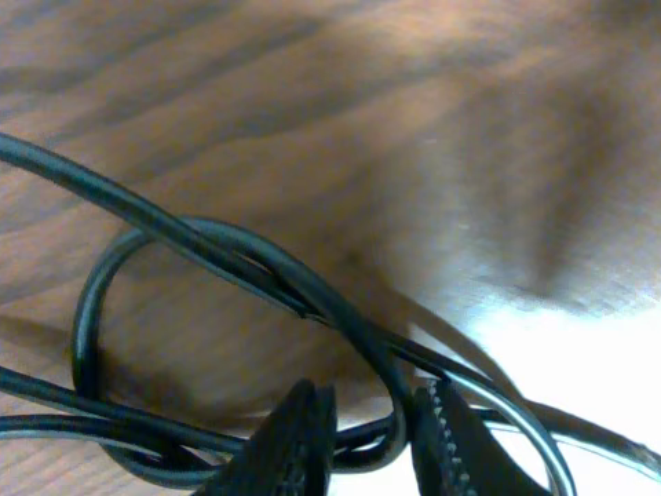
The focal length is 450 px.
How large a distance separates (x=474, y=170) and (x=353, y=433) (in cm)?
6.6

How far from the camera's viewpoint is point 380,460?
102 mm

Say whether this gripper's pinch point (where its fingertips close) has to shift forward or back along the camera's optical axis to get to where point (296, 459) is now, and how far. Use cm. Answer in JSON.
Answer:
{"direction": "back", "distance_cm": 2.2}

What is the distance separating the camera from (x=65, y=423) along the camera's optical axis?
0.111m

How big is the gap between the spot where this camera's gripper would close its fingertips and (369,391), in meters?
0.011

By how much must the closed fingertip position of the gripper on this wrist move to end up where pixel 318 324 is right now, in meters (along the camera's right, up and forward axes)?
(-0.011, 0.016, 0.011)

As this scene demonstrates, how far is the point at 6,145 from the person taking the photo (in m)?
0.104

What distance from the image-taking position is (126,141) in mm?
103

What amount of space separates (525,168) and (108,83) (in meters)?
0.094

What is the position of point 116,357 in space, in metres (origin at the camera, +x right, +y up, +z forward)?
(-0.051, -0.026, 0.111)

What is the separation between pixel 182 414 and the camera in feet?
0.368

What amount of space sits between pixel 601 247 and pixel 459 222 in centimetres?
3.4

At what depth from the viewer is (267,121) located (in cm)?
10.0

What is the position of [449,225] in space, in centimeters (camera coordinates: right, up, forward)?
(2.7, 0.5, 10.0)

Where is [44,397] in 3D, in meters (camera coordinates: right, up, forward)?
(-0.067, -0.035, 0.111)

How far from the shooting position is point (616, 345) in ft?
0.329

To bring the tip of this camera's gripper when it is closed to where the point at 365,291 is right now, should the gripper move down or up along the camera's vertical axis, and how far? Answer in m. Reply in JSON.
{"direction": "up", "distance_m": 0.024}

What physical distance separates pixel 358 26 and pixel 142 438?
10.5 centimetres

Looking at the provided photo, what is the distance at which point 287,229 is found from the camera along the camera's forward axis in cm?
10.3

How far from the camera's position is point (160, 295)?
4.24 inches
